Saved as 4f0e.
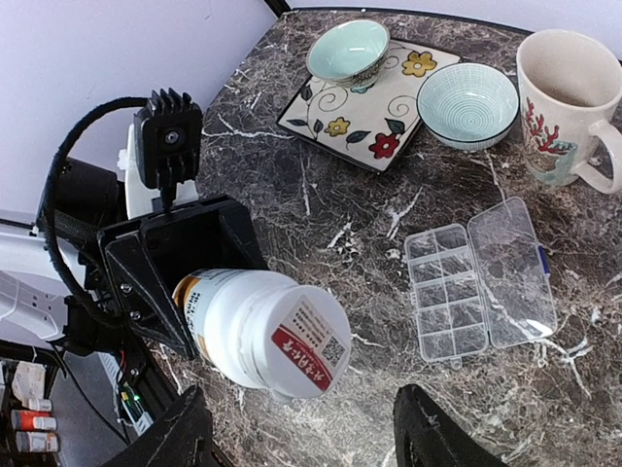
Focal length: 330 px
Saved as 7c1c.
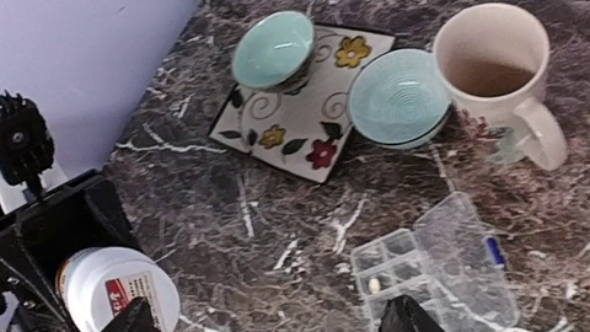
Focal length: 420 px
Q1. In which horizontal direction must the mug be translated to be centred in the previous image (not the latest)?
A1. Left.

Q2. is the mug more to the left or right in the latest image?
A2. Right.

